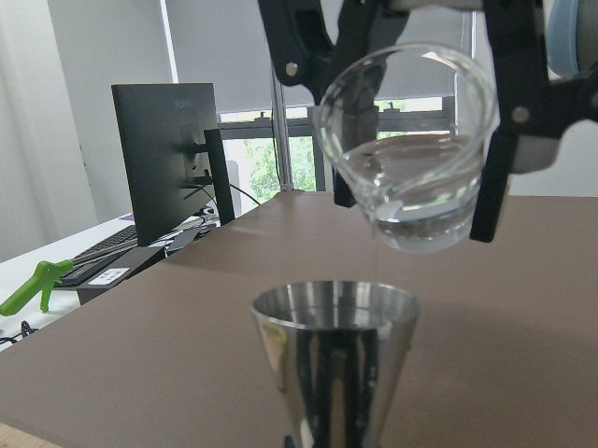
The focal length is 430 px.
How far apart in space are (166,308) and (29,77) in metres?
2.049

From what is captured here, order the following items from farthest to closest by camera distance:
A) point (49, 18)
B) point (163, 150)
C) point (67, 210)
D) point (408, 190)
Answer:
point (67, 210)
point (49, 18)
point (163, 150)
point (408, 190)

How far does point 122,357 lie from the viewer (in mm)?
559

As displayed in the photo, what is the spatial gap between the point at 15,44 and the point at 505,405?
2557mm

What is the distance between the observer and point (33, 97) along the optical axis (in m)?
2.180

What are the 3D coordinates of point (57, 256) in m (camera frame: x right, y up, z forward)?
(-0.716, -0.088, 1.283)

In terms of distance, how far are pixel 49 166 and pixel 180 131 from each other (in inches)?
63.76

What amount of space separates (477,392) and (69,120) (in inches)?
89.26

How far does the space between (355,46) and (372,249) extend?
0.722 meters

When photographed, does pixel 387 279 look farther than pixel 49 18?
No

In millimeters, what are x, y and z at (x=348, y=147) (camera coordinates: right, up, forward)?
(16, 25, 139)

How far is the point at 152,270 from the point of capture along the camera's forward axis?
840 millimetres

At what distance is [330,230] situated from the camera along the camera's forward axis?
0.978 m

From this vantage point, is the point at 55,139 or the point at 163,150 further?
the point at 55,139

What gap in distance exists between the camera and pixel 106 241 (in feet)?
4.328

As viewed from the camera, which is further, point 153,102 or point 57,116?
point 57,116

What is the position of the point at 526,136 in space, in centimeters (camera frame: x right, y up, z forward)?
(6.6, 2.6, 12.6)

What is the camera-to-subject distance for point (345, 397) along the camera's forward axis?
11.1cm

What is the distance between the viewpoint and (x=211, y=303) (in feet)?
2.234

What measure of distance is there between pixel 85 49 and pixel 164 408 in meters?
2.246

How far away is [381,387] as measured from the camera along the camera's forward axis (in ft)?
0.365

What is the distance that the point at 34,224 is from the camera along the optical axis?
241.0cm

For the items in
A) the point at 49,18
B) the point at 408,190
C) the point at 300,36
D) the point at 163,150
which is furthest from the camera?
the point at 49,18
